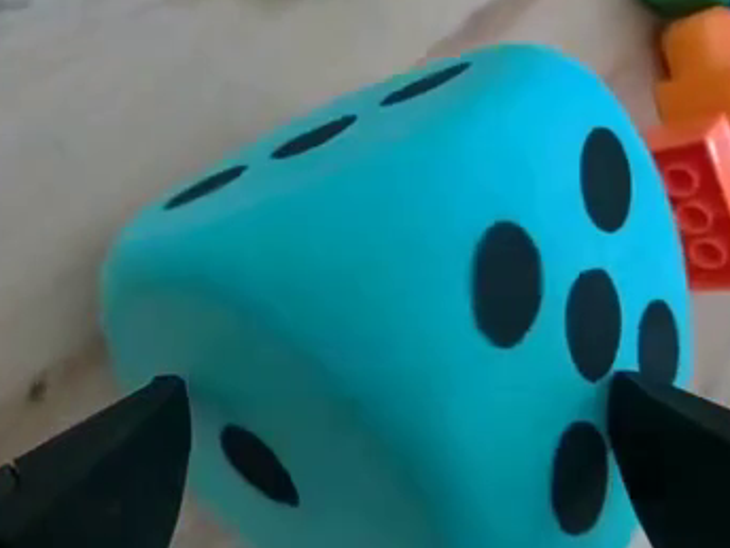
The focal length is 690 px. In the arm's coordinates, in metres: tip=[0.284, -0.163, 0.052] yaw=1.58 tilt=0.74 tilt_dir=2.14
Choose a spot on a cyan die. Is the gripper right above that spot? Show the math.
Cyan die: pixel (389, 336)
Where the gripper would land: (393, 396)
Gap right in the picture ≈ -0.019 m
Gap up in the picture ≈ 0.011 m
Picture right, in the arm's axes = (cos(yaw), sin(yaw)) = (cos(1.58), sin(1.58)) = (-0.009, 1.000)
Picture up, in the arm's axes = (-sin(yaw), cos(yaw)) = (-1.000, -0.009)
Move = gap right × picture right + gap up × picture up = -0.019 × (-0.009, 1.000) + 0.011 × (-1.000, -0.009) = (-0.011, -0.019) m
New position = tip + move = (0.284, -0.163) + (-0.011, -0.019) = (0.273, -0.182) m
Distance to move = √((-0.011)² + (-0.019)²) = 0.022 m
Lined up (within 0.02 m)? 0.022 ≥ 0.02, so no
